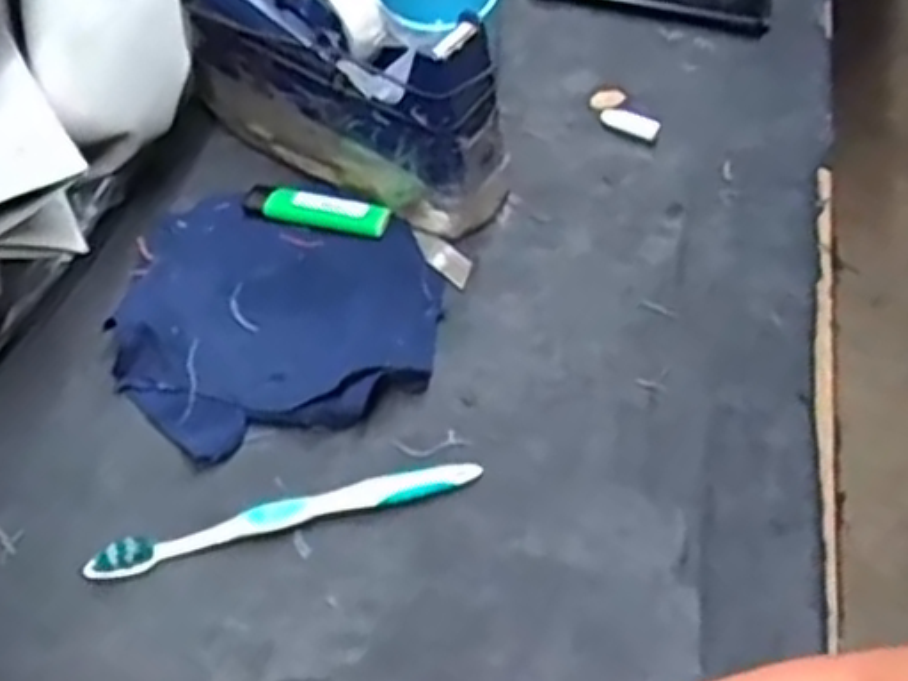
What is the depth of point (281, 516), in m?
0.502
